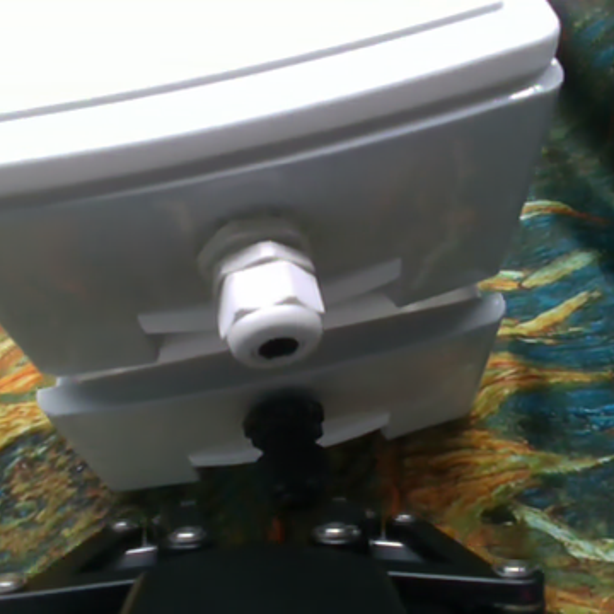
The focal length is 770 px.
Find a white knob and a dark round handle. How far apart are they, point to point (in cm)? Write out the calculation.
White knob: pixel (270, 319), depth ≈ 19.4 cm
Dark round handle: pixel (283, 423), depth ≈ 27.5 cm
Difference in the image plane ≈ 3.9 cm
Depth difference = 27.5 − 19.4 = 8.1 cm
Total distance = √(difference in the image plane² + depth difference²) = √(3.9² + 8.1²) = 9.0 cm
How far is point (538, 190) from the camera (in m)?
0.416
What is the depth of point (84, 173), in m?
0.190
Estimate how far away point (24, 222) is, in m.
0.196
